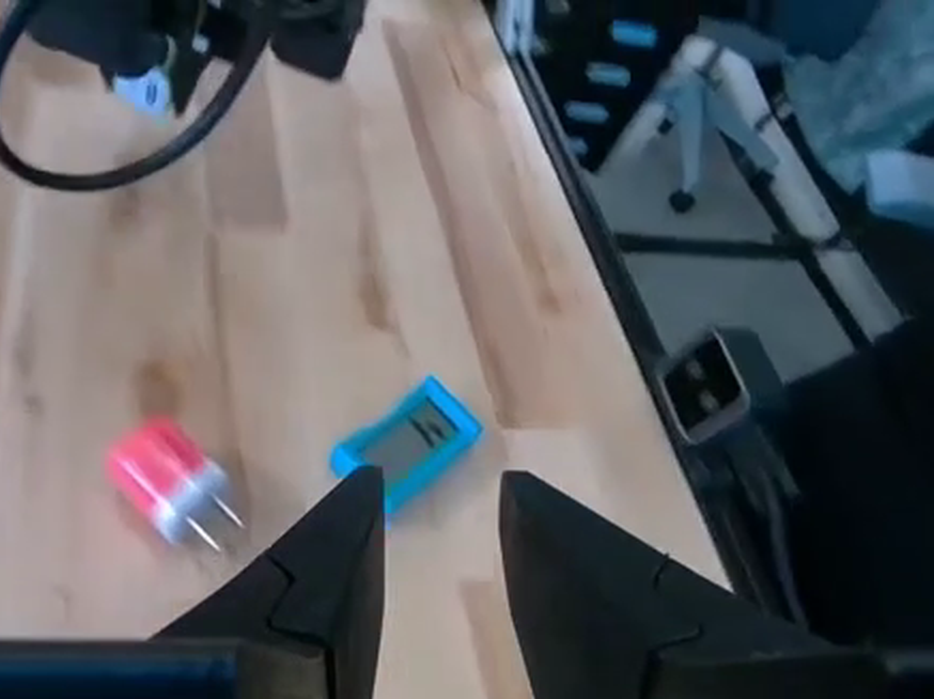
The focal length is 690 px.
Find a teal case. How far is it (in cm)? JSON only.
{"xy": [407, 445], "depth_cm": 30.0}
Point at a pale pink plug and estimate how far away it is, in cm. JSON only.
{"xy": [165, 475], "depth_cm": 24.8}
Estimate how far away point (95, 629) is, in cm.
24.2
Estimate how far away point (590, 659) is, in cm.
7.1
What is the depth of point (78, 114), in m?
0.37
